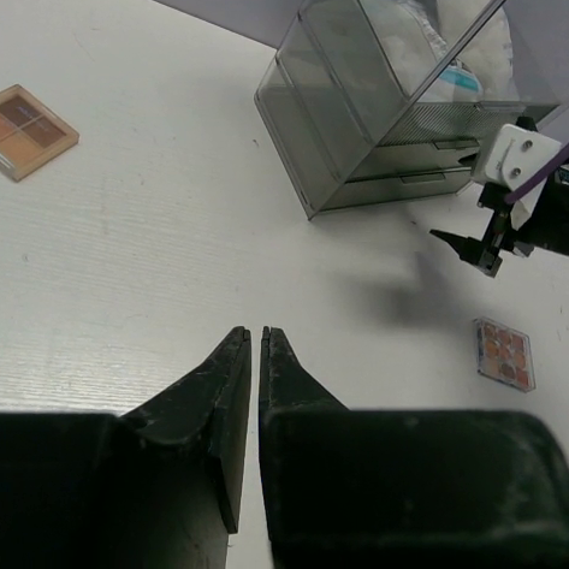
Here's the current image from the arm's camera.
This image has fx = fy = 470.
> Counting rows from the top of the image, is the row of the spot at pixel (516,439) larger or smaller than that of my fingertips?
larger
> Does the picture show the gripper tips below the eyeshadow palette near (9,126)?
yes
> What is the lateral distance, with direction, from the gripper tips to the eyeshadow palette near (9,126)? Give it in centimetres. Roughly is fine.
21 cm to the left
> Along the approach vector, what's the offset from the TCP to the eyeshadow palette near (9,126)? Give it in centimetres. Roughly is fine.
26 cm
